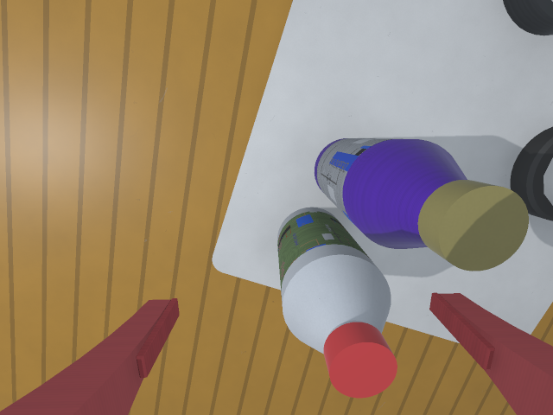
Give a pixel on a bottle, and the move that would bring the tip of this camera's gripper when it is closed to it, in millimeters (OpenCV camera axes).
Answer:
(335, 301), offset (21, 17, 51)

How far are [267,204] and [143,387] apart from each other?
0.868 feet

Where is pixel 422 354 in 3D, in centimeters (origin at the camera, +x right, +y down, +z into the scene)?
(17.0, 17.0, 31.3)

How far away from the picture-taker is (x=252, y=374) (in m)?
0.314

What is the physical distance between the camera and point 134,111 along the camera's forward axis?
239 millimetres

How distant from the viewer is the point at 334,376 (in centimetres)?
11.9

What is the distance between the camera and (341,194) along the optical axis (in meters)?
0.157

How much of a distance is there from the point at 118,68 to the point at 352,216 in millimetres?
231

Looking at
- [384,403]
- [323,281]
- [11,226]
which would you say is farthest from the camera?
[384,403]

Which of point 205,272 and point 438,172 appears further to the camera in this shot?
point 205,272

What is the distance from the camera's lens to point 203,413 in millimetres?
327

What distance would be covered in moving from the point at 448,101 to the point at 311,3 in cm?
14.6

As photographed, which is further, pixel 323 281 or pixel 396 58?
pixel 396 58

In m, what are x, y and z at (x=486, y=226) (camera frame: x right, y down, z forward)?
(0.070, 0.006, 0.089)

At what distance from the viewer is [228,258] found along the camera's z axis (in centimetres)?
27.4

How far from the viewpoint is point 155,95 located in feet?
0.775

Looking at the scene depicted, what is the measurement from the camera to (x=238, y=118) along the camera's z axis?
0.797 feet

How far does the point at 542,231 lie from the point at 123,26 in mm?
436
